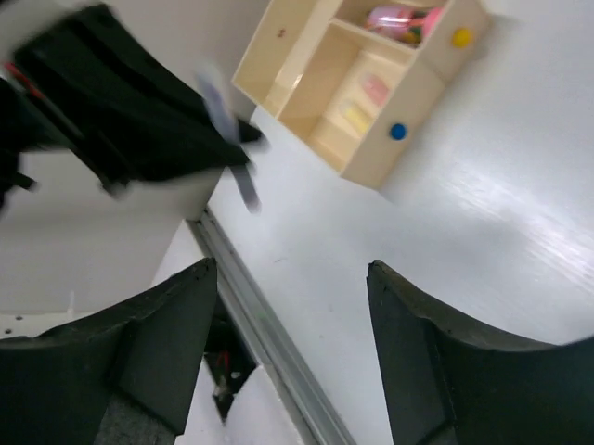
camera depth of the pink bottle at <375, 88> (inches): 19.2
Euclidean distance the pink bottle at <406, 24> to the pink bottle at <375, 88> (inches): 3.5
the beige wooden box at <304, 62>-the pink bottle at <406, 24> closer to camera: pink bottle
